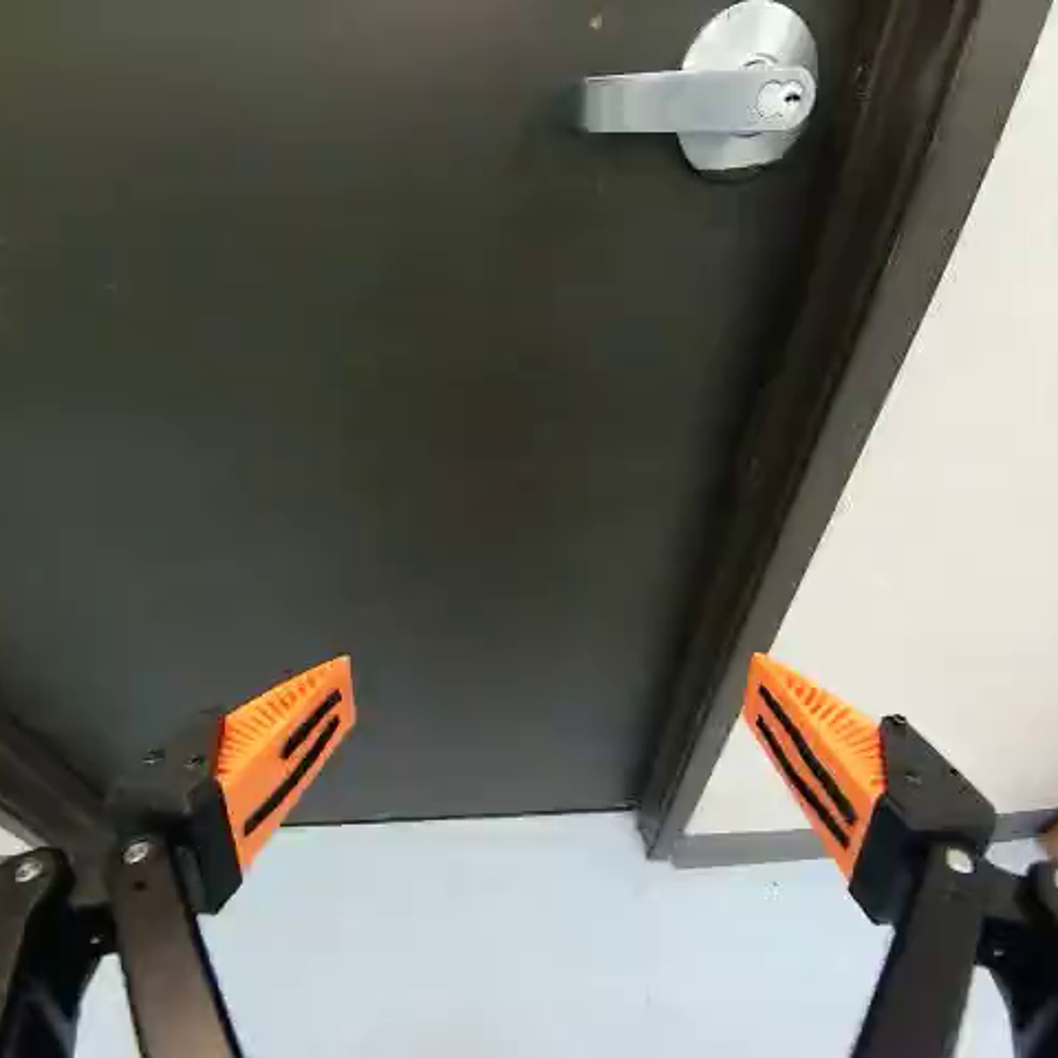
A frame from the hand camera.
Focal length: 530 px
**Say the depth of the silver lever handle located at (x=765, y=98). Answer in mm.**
About 271 millimeters.

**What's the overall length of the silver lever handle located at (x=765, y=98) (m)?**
It comes to about 0.123 meters.

